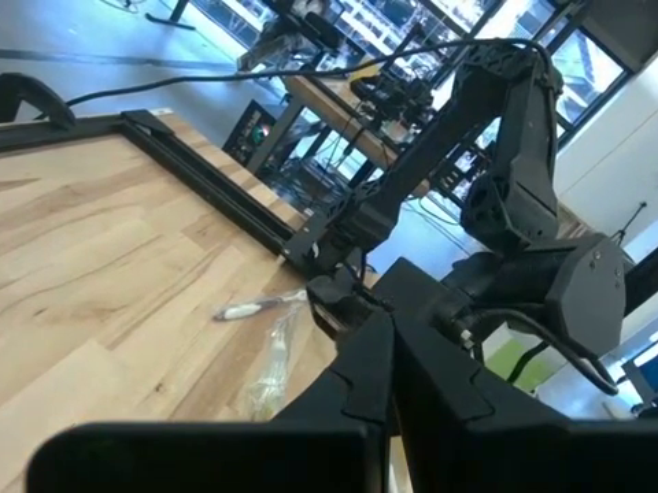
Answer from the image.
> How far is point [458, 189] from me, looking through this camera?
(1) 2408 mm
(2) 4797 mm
(1) 2408 mm
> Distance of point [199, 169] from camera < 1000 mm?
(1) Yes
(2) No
(1) Yes
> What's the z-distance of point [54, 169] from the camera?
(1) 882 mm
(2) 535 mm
(2) 535 mm
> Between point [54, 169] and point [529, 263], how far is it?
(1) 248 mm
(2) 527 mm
(2) 527 mm
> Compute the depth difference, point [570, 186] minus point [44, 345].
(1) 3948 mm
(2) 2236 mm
(1) 3948 mm
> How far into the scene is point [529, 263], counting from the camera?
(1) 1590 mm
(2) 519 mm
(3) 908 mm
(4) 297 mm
(4) 297 mm
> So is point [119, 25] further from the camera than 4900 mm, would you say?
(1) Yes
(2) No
(2) No
